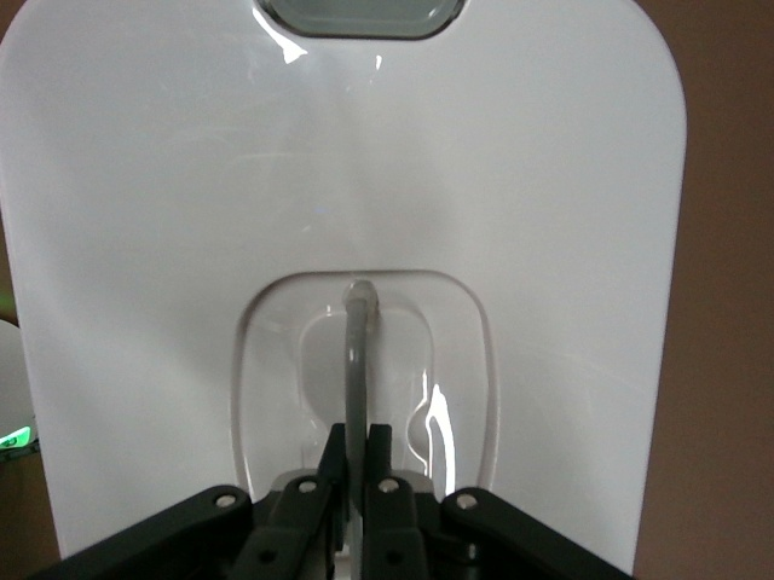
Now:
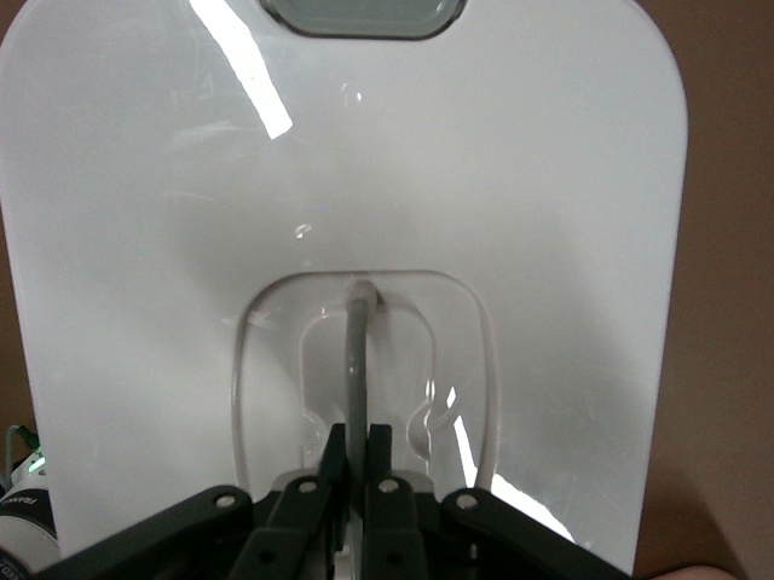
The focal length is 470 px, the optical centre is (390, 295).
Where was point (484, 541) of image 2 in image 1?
on the gripper
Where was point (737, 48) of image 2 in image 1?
hidden
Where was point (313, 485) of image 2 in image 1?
on the gripper
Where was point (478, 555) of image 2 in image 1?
on the gripper
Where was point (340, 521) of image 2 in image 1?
on the gripper
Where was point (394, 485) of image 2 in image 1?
on the gripper
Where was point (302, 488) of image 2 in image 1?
on the gripper
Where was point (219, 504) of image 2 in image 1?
on the gripper
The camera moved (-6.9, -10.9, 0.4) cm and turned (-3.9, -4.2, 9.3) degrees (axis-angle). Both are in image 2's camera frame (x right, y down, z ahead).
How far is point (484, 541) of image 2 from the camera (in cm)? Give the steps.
Same point in image 1: it moves with the camera, so can't triangulate
Depth by eye ~ 10.0 cm
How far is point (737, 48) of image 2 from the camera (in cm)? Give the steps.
Same point in image 1: hidden, so can't triangulate
Depth by eye ~ 38.1 cm
